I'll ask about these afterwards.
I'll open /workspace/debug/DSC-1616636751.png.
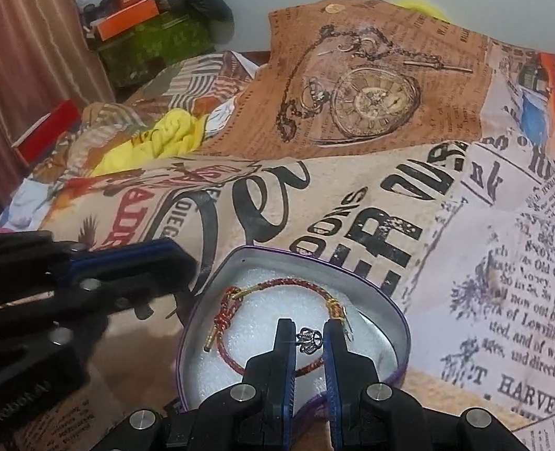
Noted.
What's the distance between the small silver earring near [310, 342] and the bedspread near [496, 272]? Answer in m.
0.120m
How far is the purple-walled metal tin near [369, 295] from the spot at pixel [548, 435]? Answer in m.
0.125m
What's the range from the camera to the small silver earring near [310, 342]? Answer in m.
0.134m
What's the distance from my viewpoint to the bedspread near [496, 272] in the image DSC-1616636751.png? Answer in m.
0.157m
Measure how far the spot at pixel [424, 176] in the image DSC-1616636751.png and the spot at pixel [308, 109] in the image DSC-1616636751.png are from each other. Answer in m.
0.267m
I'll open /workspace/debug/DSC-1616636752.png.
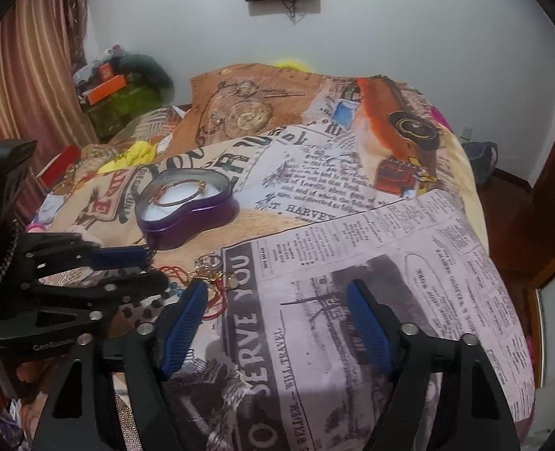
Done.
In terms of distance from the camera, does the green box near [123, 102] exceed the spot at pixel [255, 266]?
yes
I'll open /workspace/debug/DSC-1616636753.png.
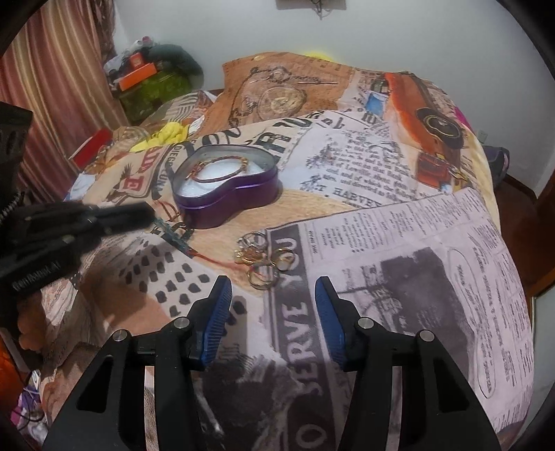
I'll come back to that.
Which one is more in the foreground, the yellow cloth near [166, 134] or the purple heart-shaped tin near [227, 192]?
the purple heart-shaped tin
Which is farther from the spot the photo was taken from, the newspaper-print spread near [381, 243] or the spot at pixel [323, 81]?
the spot at pixel [323, 81]
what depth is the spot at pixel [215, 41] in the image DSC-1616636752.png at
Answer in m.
1.071m
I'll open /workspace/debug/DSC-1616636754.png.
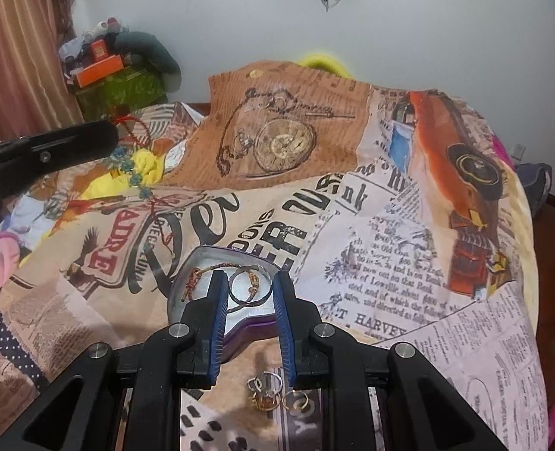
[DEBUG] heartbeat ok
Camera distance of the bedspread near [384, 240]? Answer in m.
0.263m
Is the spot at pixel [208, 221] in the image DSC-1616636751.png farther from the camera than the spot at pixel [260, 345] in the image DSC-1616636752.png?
yes
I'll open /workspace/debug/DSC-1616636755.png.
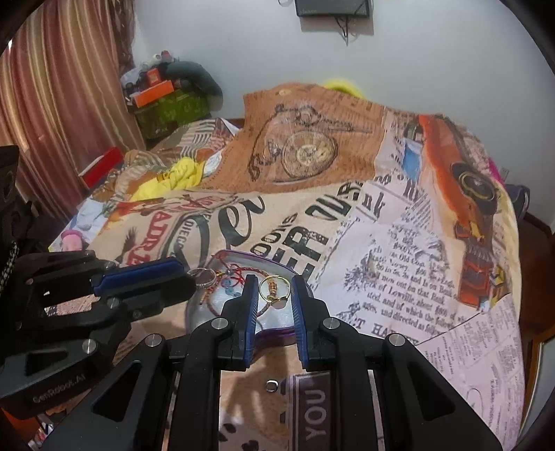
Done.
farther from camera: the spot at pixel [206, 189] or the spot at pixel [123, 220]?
the spot at pixel [206, 189]
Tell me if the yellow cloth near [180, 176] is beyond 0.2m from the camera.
yes
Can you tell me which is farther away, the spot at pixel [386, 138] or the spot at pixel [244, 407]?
the spot at pixel [386, 138]
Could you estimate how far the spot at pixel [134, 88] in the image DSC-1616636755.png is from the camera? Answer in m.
1.128m
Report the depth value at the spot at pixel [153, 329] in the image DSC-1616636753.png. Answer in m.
0.113m
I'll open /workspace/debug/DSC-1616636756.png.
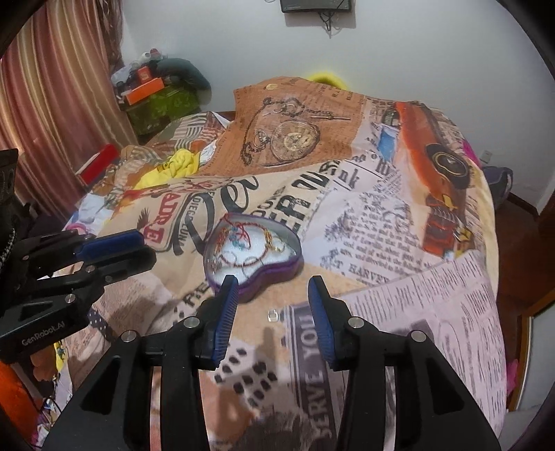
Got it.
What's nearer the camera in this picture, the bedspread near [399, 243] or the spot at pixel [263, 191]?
the bedspread near [399, 243]
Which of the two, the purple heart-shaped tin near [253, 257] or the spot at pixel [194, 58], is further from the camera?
the spot at pixel [194, 58]
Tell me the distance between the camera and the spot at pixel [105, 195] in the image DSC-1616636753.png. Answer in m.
0.283m
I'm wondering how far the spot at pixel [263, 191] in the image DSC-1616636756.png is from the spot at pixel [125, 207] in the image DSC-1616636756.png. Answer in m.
0.272m
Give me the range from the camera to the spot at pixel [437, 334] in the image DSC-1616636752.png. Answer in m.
0.116m
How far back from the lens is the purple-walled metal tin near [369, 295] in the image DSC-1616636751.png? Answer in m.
0.141m
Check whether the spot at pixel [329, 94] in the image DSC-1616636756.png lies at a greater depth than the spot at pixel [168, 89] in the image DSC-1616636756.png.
no
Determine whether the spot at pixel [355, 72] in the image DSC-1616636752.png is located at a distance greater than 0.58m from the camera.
yes
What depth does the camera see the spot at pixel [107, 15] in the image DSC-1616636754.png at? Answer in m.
1.141m
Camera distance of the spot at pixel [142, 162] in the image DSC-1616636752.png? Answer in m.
0.539m
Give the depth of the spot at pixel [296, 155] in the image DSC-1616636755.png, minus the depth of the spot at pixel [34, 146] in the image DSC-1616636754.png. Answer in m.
0.402m
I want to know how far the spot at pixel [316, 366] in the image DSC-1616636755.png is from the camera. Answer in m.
0.065m
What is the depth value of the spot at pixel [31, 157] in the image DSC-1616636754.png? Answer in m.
0.065m
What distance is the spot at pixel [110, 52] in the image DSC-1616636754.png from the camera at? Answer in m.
1.023m
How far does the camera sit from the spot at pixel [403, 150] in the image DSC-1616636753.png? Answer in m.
0.224m
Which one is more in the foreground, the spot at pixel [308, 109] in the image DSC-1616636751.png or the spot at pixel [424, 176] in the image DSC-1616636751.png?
the spot at pixel [424, 176] in the image DSC-1616636751.png
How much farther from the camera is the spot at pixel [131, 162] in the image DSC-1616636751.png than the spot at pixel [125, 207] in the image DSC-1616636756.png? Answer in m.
0.124m
